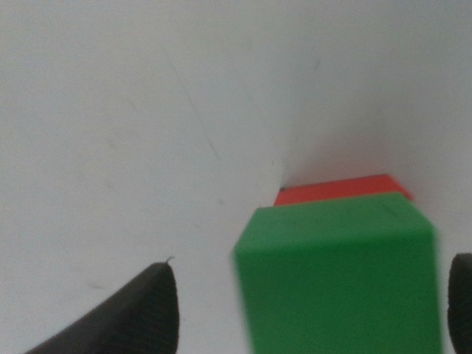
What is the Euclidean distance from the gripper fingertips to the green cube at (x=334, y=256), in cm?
about 0.9cm
